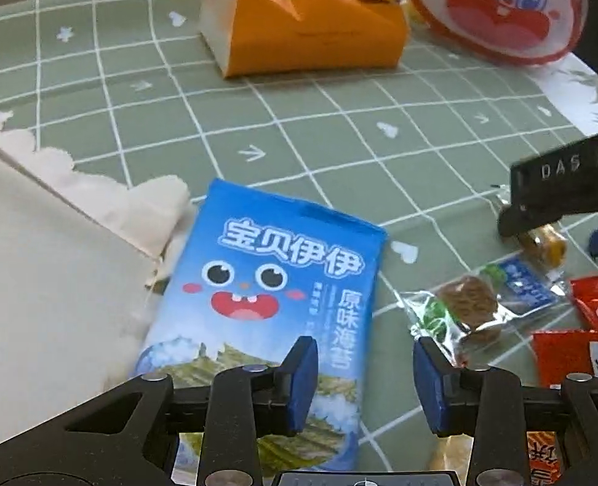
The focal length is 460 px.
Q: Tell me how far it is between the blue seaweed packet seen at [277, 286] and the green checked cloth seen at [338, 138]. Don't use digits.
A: Five inches.
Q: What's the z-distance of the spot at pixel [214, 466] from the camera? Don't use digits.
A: Three inches.
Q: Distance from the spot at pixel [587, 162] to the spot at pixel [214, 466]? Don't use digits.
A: Seven inches.
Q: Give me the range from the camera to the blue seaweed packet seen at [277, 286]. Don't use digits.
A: Eight inches.
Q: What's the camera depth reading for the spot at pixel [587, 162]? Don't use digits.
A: Six inches.
